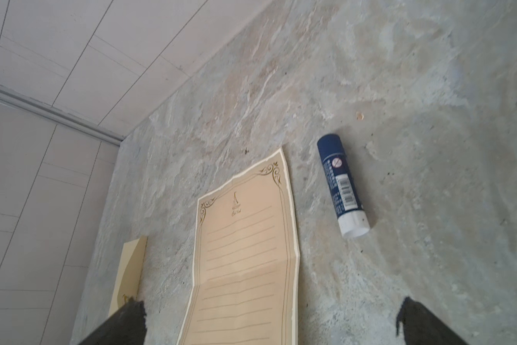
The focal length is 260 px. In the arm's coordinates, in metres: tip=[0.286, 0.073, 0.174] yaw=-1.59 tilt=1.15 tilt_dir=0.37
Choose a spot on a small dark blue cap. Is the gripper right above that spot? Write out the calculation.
Small dark blue cap: pixel (329, 143)
Going straight down, the gripper lands at: (401, 325)
Offset right in the image ≈ -0.023 m
Offset up in the image ≈ 0.151 m
Image right, in the arm's axes = (cos(yaw), sin(yaw)) = (cos(-1.59), sin(-1.59)) = (-0.019, -1.000)
Image up, in the arm's axes = (-sin(yaw), cos(yaw)) = (1.000, -0.019)
Move = offset right · image right + offset up · image up = -0.023 · (-0.019, -1.000) + 0.151 · (1.000, -0.019) = (0.151, 0.020) m
New position = tip + move = (0.286, 0.073) + (0.151, 0.020) = (0.437, 0.093) m
Length of the move = √(0.151² + 0.020²) = 0.152 m
Lined up (within 0.02 m)? 0.152 ≥ 0.02, so no
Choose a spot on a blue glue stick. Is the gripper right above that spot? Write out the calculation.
Blue glue stick: pixel (350, 214)
Going straight down, the gripper lands at: (401, 325)
Offset right in the image ≈ -0.014 m
Offset up in the image ≈ 0.078 m
Image right, in the arm's axes = (cos(yaw), sin(yaw)) = (cos(-1.59), sin(-1.59)) = (-0.019, -1.000)
Image up, in the arm's axes = (-sin(yaw), cos(yaw)) = (1.000, -0.019)
Move = offset right · image right + offset up · image up = -0.014 · (-0.019, -1.000) + 0.078 · (1.000, -0.019) = (0.078, 0.013) m
New position = tip + move = (0.286, 0.073) + (0.078, 0.013) = (0.364, 0.086) m
Length of the move = √(0.078² + 0.013²) = 0.079 m
Lined up (within 0.02 m)? 0.079 ≥ 0.02, so no
